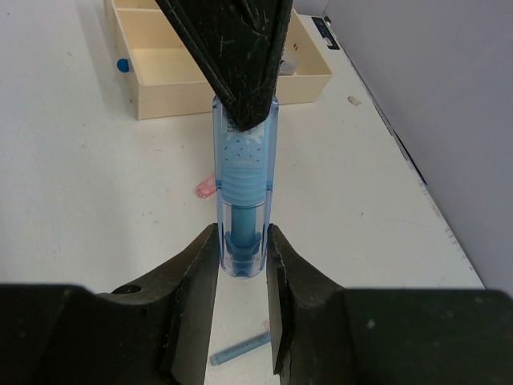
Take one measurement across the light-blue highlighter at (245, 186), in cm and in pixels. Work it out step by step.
Actual span ≈ 2.4 cm
Edges: (216, 186), (271, 187)
Span in pixels = √((271 - 216)² + (187 - 186)²) = 55 px
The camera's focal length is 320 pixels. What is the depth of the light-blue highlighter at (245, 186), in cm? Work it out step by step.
Distance from the camera = focal length × actual span / span in pixels = 320 × 2.4 / 55 = 14.0 cm
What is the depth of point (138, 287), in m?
0.08
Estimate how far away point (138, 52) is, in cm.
51.6
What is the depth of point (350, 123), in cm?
62.2
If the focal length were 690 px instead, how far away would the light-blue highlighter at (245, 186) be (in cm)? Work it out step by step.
Distance from the camera = focal length × actual span / span in pixels = 690 × 2.4 / 55 = 30.1 cm
